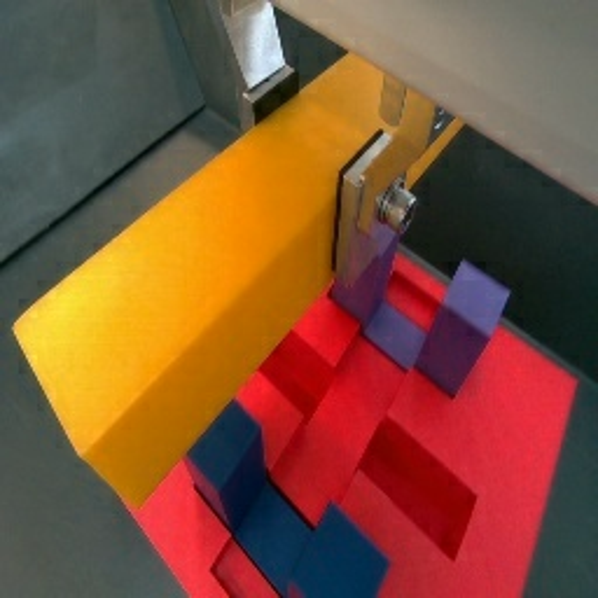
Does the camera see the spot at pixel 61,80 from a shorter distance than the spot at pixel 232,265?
no
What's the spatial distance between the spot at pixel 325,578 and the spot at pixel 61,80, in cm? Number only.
43.7
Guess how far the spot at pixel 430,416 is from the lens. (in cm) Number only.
23.5
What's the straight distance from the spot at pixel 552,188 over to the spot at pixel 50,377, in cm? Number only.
32.3
